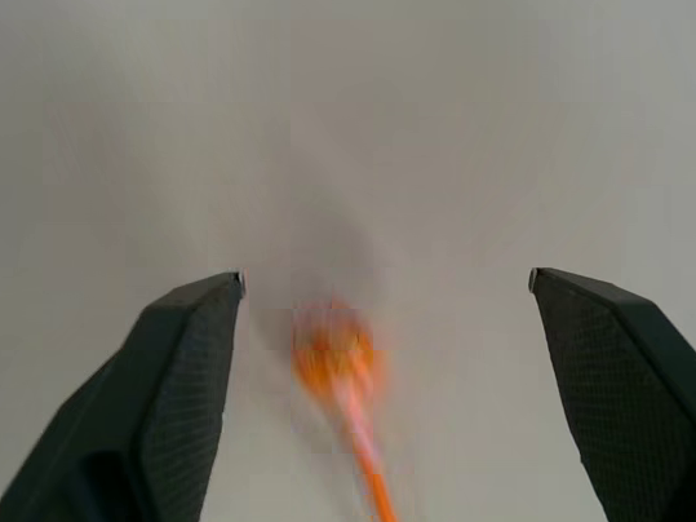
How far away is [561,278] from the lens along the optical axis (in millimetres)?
91

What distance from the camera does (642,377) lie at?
65 mm

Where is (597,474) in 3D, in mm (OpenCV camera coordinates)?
(38, 33, 77)

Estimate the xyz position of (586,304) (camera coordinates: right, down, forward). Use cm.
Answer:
(3.7, 0.7, 7.9)

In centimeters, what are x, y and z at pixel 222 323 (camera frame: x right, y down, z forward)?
(-2.2, 1.1, 9.1)

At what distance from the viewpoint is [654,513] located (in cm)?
6.3

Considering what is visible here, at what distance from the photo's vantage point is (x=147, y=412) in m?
0.060

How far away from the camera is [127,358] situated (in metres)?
0.068

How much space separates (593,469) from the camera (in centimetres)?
7.8

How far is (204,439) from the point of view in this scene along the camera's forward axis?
0.256 feet

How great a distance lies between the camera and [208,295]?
0.084 metres

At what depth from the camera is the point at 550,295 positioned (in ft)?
0.311
